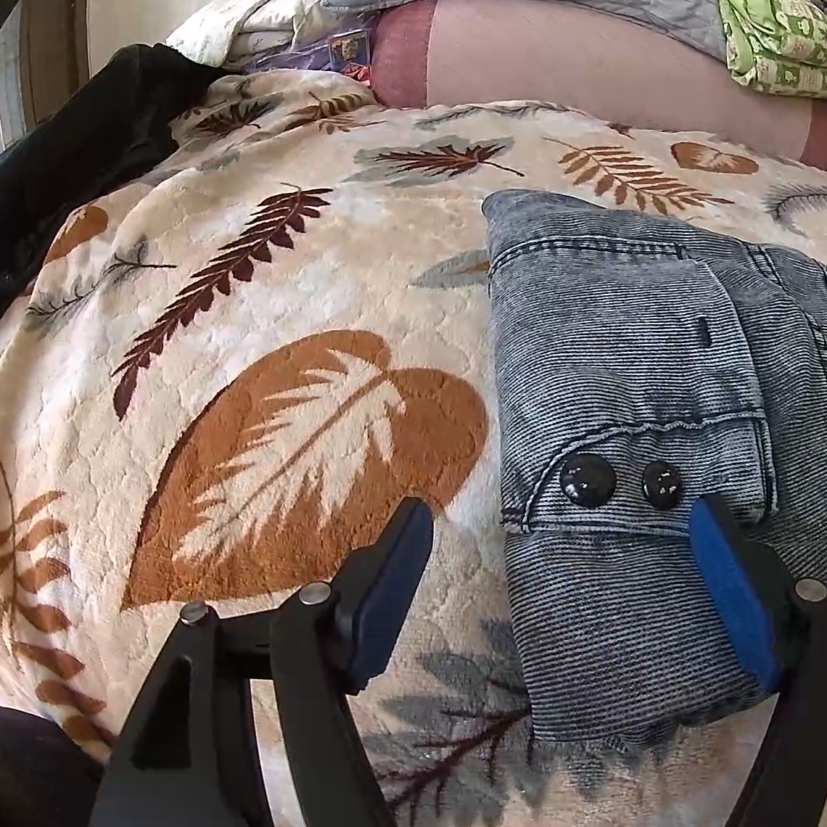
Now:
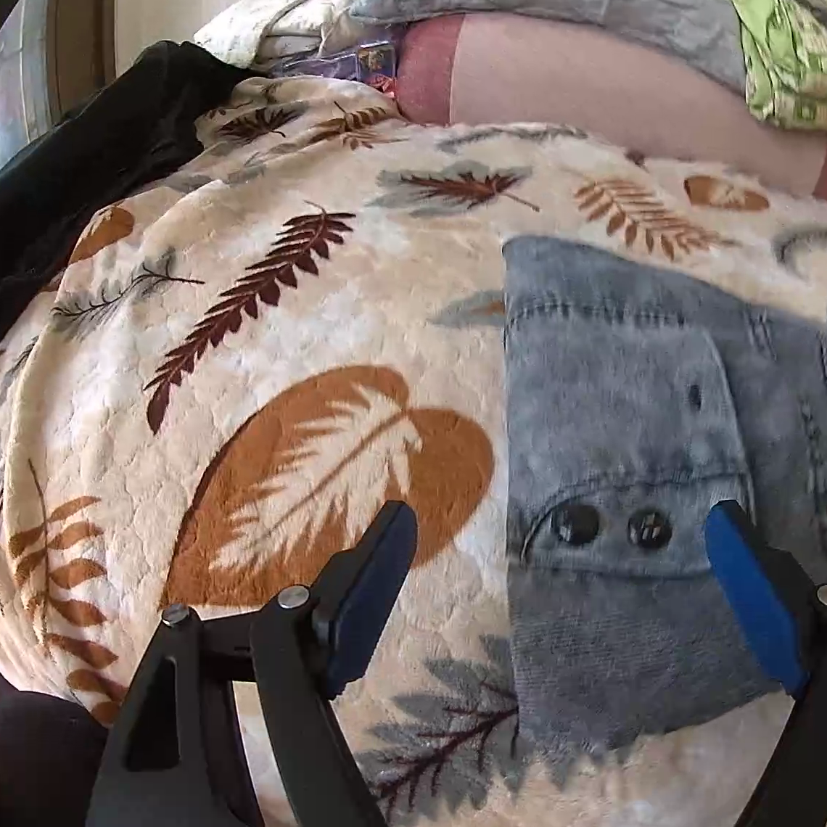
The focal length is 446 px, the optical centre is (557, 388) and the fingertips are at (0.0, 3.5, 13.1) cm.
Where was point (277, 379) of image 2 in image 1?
[248, 353]
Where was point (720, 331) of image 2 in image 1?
[721, 260]
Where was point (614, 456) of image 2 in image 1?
[620, 401]
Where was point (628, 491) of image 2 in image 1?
[639, 439]
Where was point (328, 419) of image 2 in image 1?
[302, 388]
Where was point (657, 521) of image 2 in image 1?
[671, 473]
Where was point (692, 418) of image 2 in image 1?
[701, 355]
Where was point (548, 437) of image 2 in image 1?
[544, 383]
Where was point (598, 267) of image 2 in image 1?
[586, 210]
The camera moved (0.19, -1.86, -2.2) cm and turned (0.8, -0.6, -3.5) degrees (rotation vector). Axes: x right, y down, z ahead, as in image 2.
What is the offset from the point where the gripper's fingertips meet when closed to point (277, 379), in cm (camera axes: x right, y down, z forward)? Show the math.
In image 1: (248, 353)
Lens distortion: too large to triangulate
Estimated depth ≈ 19.6 cm
Right of the camera ≈ -14.3 cm
Down from the camera ≈ -0.4 cm
From the fingertips = (right, down, depth) − fingertips = (-14.3, -0.4, 19.6) − (0.0, 3.5, 13.1) = (-14.3, -3.9, 6.5) cm
Between the fingers? no
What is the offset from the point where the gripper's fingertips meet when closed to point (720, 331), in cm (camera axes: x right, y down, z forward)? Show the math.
In image 1: (721, 260)
Lens distortion: too large to triangulate
Estimated depth ≈ 20.6 cm
Right of the camera ≈ 7.9 cm
Down from the camera ≈ -2.8 cm
From the fingertips = (right, down, depth) − fingertips = (7.9, -2.8, 20.6) − (0.0, 3.5, 13.1) = (7.9, -6.3, 7.5) cm
Between the fingers? no
